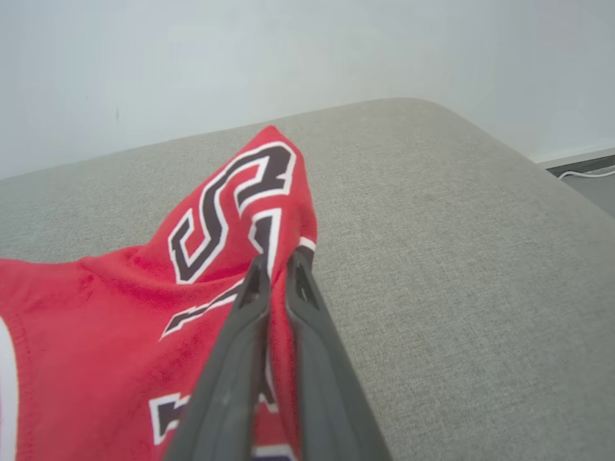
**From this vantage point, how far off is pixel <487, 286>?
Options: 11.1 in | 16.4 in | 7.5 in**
7.5 in

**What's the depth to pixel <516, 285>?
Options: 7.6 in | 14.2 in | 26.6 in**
7.6 in

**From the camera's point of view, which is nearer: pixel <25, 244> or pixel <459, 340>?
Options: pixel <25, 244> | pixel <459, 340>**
pixel <459, 340>

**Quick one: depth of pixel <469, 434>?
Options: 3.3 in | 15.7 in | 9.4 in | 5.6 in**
5.6 in

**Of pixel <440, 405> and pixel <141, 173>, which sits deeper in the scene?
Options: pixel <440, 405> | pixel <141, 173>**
pixel <141, 173>

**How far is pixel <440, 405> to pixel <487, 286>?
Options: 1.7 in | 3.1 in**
3.1 in

